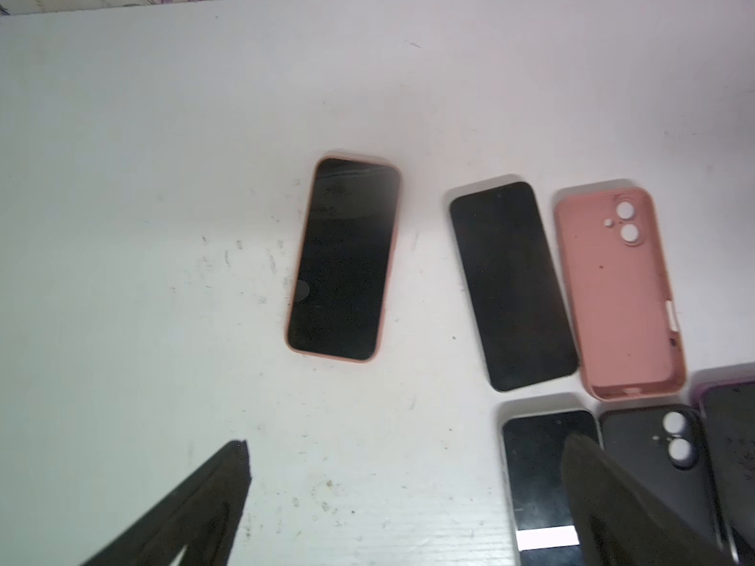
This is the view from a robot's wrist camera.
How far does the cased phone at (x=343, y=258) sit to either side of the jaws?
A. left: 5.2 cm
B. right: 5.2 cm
A
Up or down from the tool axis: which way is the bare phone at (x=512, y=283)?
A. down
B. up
A
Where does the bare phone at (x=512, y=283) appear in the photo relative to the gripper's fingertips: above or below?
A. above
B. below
A
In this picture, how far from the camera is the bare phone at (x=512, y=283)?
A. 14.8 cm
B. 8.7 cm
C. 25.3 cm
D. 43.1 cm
C
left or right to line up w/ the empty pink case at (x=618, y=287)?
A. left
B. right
B
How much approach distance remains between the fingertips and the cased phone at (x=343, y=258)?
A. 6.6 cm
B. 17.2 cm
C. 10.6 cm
B
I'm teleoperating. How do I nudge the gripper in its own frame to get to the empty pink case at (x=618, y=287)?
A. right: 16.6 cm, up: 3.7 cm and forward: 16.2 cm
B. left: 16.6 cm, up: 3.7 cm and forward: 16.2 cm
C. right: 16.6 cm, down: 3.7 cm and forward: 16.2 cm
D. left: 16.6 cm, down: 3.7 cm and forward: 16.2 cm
C
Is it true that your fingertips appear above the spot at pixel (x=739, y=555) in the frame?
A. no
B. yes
B
